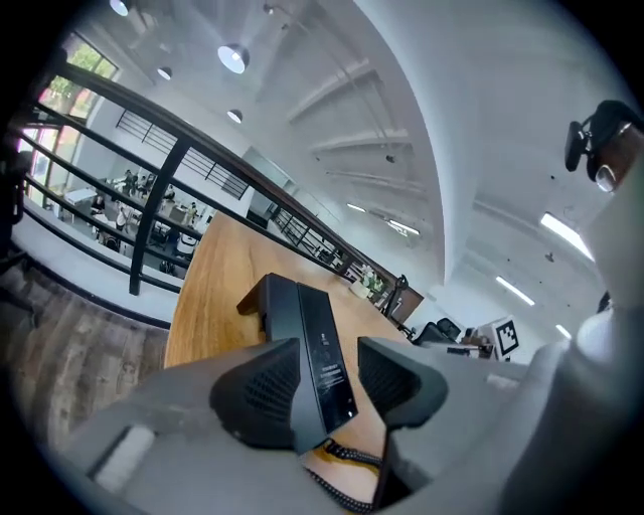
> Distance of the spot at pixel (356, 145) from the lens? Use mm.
It's 3351 millimetres away.
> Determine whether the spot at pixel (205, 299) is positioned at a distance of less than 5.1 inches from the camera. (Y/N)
N
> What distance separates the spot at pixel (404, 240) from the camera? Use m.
I'd say 5.335 metres.
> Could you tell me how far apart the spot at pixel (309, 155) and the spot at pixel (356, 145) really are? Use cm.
roughly 250.4 centimetres
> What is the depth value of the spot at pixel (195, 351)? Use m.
Around 0.118 metres.
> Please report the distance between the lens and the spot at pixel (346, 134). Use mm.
The depth is 3341 millimetres.
